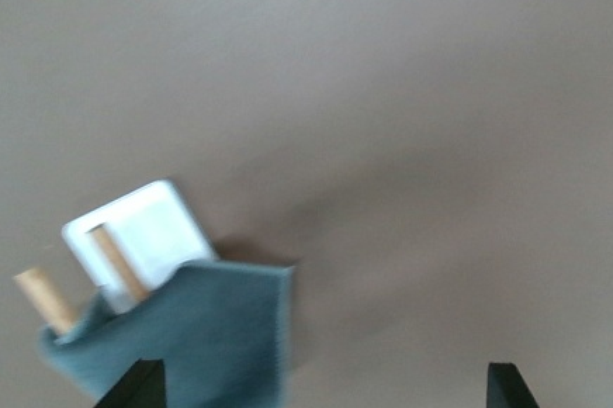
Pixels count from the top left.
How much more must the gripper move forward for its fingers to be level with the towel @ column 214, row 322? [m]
About 0.265 m along the axis.
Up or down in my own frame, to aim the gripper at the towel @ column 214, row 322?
Move down.
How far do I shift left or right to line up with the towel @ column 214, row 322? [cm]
Close to 11.0 cm to the left.
